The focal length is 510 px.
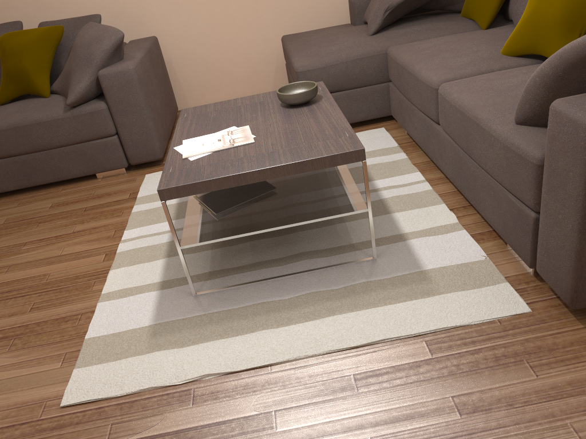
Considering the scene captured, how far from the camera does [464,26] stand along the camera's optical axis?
360 cm

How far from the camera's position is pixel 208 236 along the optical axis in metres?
2.23

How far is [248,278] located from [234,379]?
23.7 inches

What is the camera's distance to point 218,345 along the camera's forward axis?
201 cm

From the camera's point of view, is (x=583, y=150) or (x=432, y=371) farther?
(x=432, y=371)

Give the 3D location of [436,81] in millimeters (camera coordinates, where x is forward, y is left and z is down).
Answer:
(2685, -761, -731)

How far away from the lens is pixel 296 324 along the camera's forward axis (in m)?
2.03

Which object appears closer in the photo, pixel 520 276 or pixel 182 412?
pixel 182 412

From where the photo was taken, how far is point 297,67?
3.55 m

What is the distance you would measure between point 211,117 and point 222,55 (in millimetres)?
2328

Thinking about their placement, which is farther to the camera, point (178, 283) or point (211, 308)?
point (178, 283)

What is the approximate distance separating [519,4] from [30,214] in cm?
352

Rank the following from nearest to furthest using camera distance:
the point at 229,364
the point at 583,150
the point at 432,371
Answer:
the point at 583,150, the point at 432,371, the point at 229,364

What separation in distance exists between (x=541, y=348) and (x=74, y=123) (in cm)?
320

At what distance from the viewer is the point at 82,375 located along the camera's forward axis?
1989 millimetres

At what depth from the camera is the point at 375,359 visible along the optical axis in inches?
71.5

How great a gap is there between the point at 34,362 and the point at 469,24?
343cm

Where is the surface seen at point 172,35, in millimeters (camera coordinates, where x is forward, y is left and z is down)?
(4712, 1118, -1714)

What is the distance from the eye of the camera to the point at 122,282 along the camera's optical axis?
2521 mm

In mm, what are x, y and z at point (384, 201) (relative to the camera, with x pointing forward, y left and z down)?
(2773, -502, -99)

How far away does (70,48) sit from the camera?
398 centimetres

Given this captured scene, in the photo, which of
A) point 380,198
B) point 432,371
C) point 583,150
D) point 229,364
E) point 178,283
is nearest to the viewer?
point 583,150

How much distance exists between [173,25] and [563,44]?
11.2 feet
